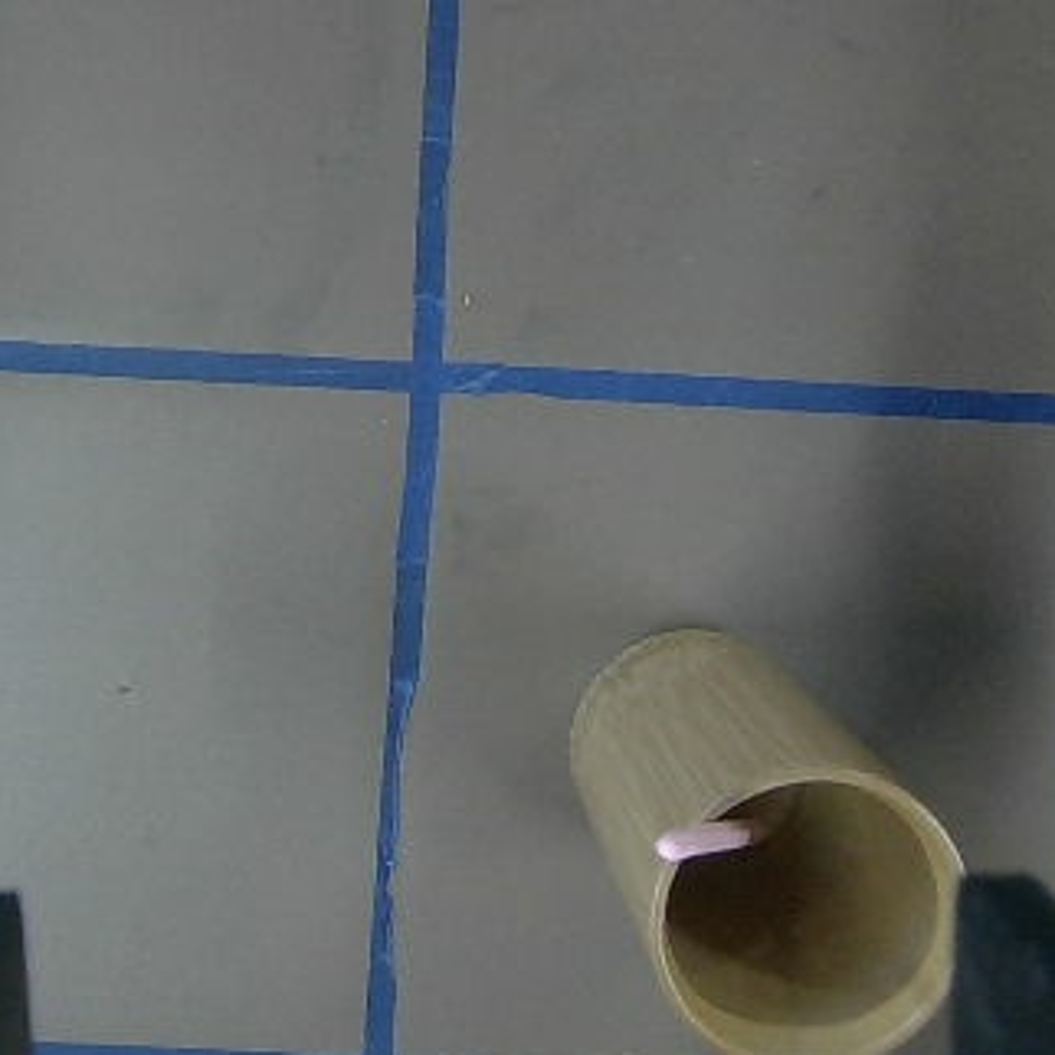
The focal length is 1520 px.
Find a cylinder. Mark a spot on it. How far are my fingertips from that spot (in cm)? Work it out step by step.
Where the fingertips would meet: pixel (479, 915), depth: about 16.0 cm
Cylinder: pixel (801, 948), depth: about 44.4 cm
Ahead = object depth - fingertip depth = 44.4 - 16.0 = 28.4 cm
Right of the fingertips: about 11.5 cm
Down from the fingertips: about 11.2 cm
Total distance = sqrt(ahead^2 + right^2 + down^2) = sqrt(28.4^2 + 11.5^2 + 11.2^2) = 32.6 cm
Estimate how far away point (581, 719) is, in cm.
50.4
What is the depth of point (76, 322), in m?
0.495
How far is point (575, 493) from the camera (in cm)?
50.4
